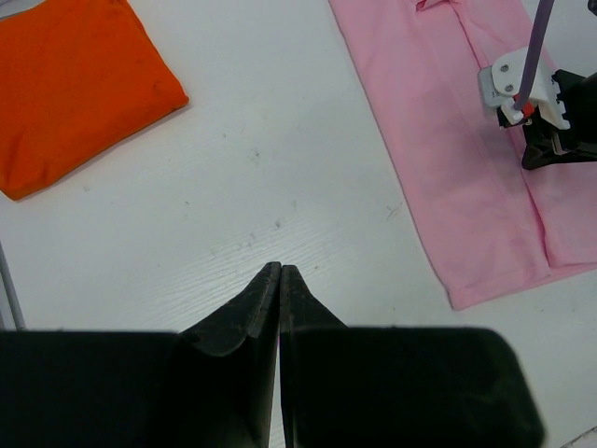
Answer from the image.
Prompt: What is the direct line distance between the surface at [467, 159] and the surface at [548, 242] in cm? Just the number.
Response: 12.8

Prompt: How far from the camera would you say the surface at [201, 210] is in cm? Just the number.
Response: 40.2

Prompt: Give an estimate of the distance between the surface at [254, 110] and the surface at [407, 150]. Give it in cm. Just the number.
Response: 18.7

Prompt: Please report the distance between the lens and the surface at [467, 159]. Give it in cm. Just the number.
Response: 42.5

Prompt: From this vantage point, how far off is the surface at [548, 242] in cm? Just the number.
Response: 40.6

